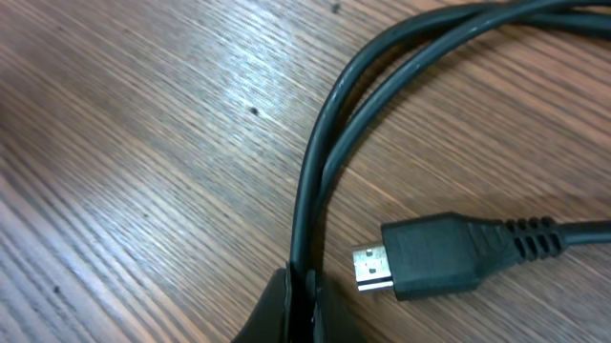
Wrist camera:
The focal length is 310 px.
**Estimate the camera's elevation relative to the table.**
10.2 centimetres

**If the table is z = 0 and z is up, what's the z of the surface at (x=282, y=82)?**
0.0 centimetres

